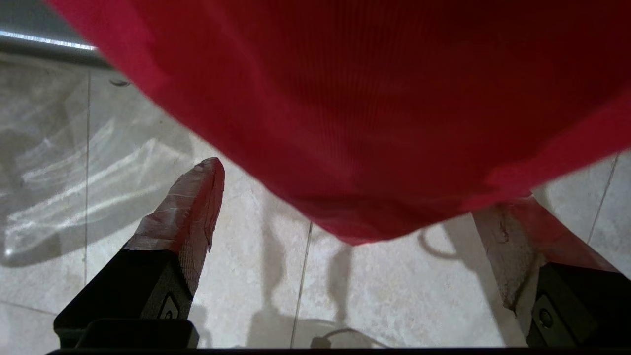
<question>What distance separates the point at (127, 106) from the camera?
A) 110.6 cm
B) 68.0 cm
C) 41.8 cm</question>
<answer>C</answer>
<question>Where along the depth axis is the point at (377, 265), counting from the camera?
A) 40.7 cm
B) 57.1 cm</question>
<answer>A</answer>
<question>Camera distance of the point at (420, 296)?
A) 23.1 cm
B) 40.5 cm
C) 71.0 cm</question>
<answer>B</answer>
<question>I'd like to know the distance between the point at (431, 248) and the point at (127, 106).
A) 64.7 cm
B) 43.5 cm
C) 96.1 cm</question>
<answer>B</answer>
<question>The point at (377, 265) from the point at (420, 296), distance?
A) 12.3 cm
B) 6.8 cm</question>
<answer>B</answer>
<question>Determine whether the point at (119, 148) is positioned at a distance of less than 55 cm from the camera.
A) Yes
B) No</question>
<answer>A</answer>
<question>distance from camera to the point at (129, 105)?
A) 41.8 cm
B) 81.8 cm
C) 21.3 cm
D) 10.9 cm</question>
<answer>A</answer>
